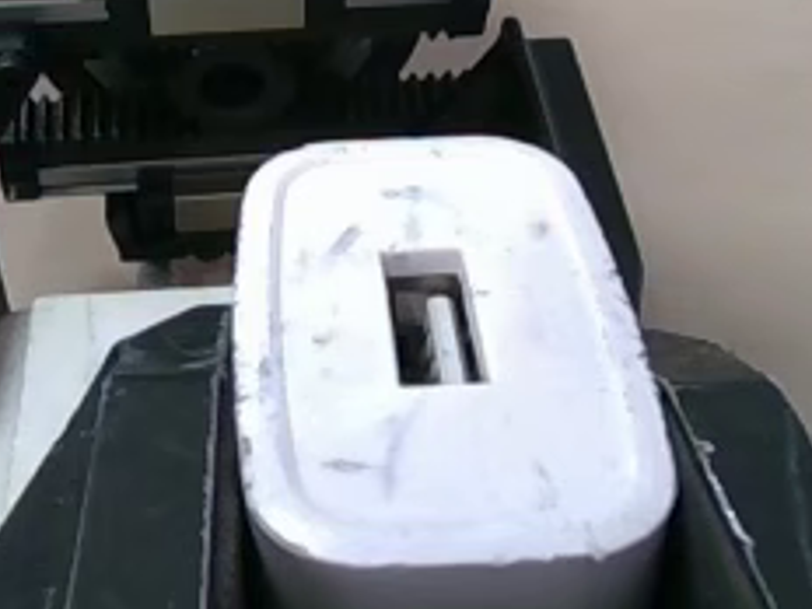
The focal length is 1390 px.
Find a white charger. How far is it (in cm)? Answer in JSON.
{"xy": [449, 428], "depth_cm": 7.2}
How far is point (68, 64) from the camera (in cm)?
17.1
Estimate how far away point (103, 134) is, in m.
0.180
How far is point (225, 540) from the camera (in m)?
0.066
